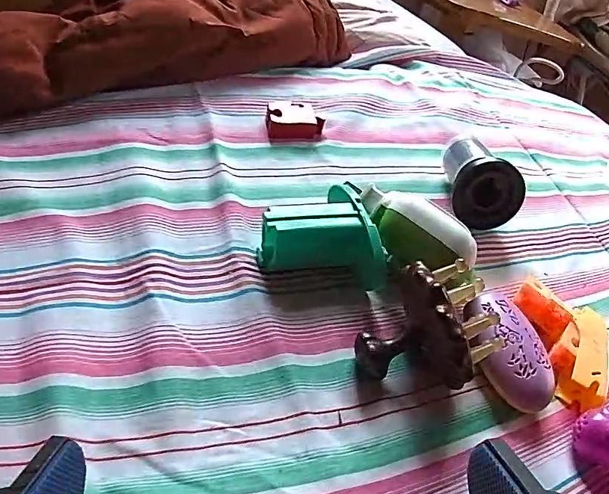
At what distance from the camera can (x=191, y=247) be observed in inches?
10.18

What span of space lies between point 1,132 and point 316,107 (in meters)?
0.268

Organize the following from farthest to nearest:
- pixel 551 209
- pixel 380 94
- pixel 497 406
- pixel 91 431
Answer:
pixel 380 94 → pixel 551 209 → pixel 497 406 → pixel 91 431

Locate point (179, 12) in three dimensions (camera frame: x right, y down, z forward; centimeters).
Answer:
(-10.5, -21.0, 35.7)

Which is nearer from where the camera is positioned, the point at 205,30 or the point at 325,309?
the point at 325,309

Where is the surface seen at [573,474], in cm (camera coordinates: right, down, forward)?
(15.1, 11.9, 19.8)

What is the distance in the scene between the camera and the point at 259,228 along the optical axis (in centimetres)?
28.0

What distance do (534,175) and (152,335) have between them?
388 millimetres

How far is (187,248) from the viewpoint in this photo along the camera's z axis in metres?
0.257

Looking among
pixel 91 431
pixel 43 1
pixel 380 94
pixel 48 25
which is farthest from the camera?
pixel 43 1

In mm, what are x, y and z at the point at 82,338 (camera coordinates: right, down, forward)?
(-107, 42, 200)

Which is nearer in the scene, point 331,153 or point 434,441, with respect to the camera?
point 434,441

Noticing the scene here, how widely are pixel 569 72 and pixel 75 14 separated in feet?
5.721

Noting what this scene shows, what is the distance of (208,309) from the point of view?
230mm

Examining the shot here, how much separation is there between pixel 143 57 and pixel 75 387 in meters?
0.282

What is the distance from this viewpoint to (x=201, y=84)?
39.4cm

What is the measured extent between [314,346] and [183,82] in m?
0.280

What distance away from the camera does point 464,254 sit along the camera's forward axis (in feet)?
0.789

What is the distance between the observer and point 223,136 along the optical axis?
0.343 metres

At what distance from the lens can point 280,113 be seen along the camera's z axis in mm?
362

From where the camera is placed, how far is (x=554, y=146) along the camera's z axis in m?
0.485

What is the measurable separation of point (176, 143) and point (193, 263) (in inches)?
4.76

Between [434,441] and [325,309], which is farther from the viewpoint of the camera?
[325,309]
